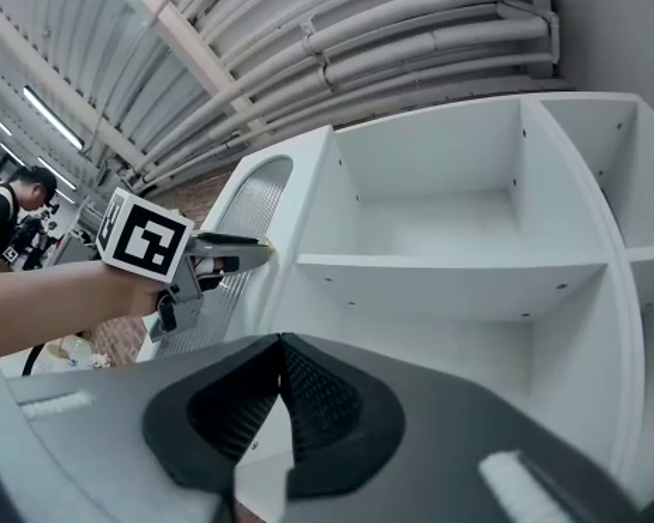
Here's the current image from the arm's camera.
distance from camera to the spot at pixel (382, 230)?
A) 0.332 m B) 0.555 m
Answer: B)
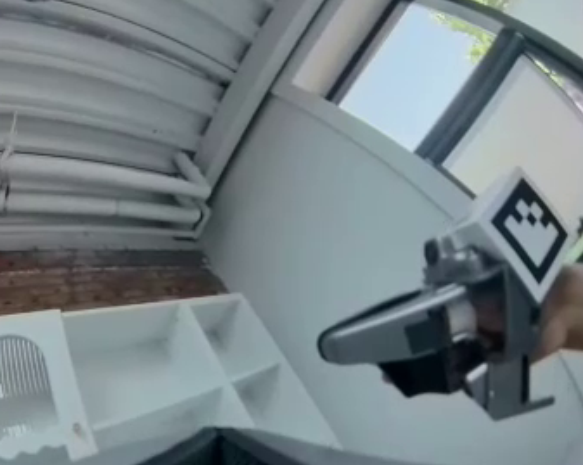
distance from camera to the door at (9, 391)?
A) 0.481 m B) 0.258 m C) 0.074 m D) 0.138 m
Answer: B)
